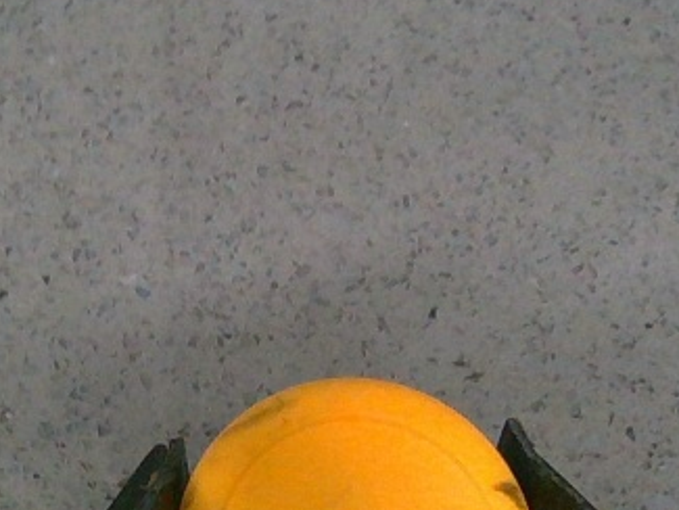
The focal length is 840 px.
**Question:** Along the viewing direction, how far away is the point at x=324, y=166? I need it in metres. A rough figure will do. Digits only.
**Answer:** 0.22

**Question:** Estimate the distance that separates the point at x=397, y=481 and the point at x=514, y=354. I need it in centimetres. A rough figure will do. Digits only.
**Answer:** 13

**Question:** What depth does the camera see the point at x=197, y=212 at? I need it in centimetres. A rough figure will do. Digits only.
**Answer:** 21

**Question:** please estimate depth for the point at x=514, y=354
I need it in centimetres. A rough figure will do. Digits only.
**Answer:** 20

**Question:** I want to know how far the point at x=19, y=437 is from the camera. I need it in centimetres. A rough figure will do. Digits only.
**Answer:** 17

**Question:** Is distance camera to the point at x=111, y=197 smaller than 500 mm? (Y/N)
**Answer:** Y.

